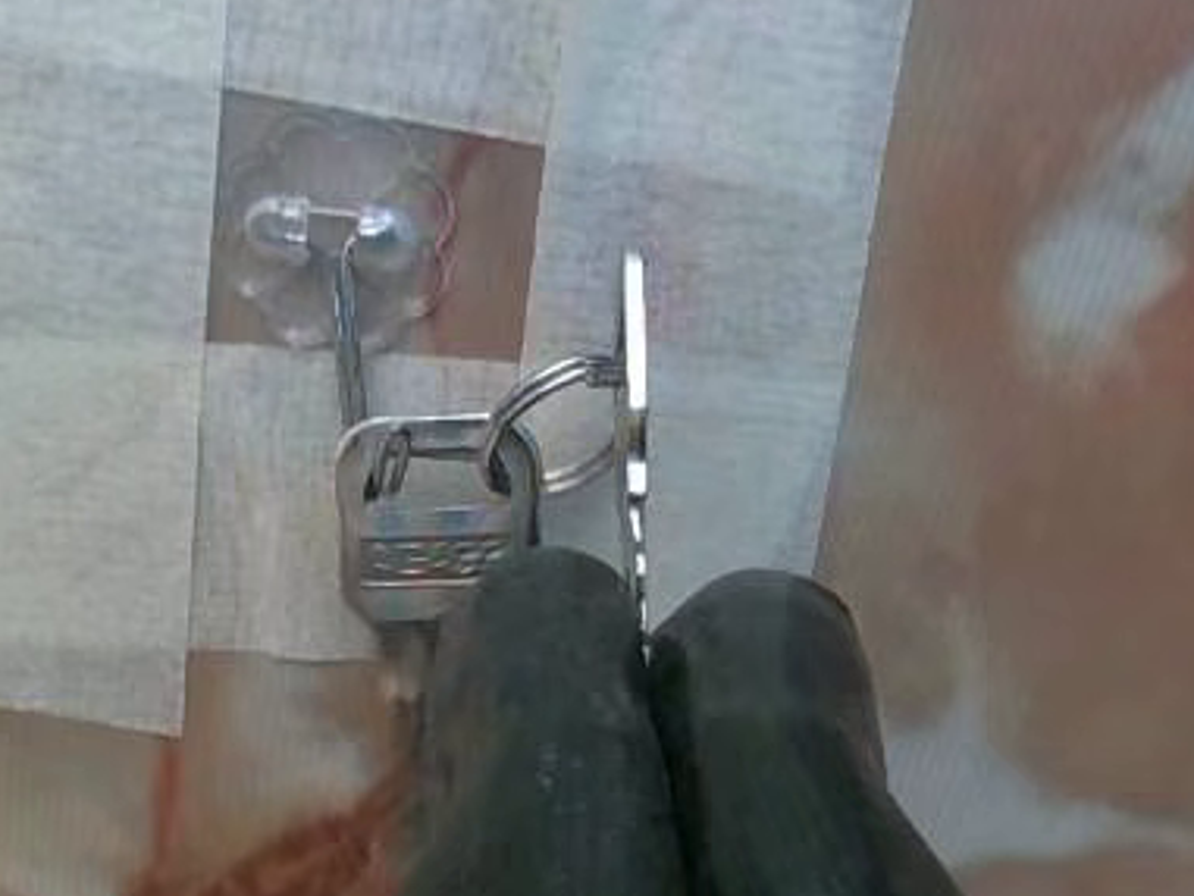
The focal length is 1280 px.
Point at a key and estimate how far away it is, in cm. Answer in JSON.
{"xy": [421, 546], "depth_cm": 12.7}
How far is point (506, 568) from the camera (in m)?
0.11
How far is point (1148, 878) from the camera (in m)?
0.15
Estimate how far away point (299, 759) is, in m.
0.14
